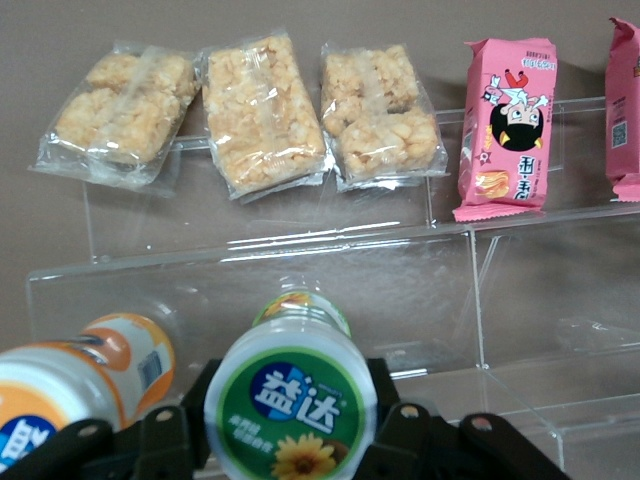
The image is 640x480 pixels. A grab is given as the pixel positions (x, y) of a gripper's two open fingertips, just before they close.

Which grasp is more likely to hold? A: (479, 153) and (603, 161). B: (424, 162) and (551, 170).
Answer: B

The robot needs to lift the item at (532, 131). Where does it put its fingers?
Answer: [[427, 121], [553, 140]]

